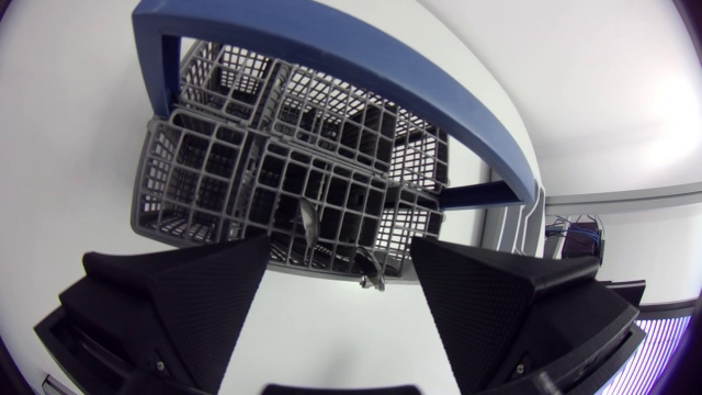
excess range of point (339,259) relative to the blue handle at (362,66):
4 inches
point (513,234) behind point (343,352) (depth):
6 inches
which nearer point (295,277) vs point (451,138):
Point (295,277)
